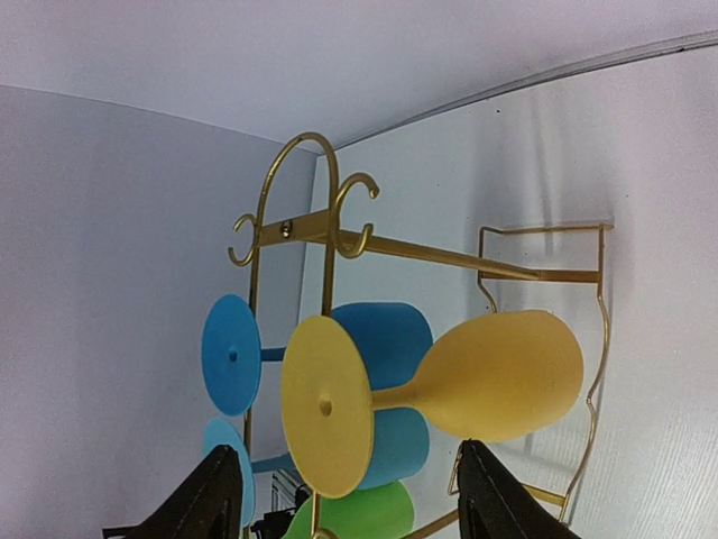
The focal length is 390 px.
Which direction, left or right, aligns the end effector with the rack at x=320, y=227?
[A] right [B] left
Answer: [B] left
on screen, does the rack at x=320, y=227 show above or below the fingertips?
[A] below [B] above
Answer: [B] above
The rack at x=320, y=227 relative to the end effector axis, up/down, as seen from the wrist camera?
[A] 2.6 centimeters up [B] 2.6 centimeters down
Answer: [A] 2.6 centimeters up
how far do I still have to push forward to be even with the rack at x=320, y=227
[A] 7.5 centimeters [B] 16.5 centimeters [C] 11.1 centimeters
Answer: [C] 11.1 centimeters
